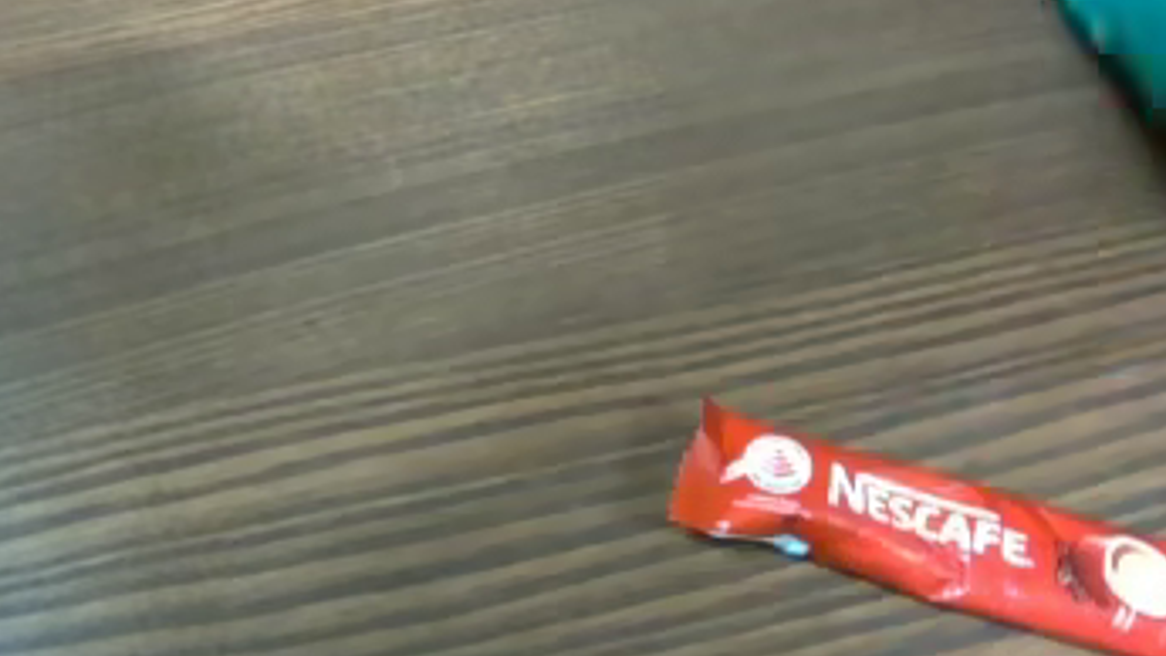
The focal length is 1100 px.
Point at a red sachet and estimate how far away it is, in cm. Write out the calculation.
Location: (971, 546)
Edges: (1023, 622), (1057, 509)
Size in pixels = √((1057 - 1023)² + (622 - 509)²) = 118 px
True size ≈ 2.8 cm
Distance from the camera = focal length · true size / size in pixels = 1100 · 2.8 / 118 = 26.1 cm
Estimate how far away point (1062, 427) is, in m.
0.267
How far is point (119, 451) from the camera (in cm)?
25.9
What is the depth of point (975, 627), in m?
0.243
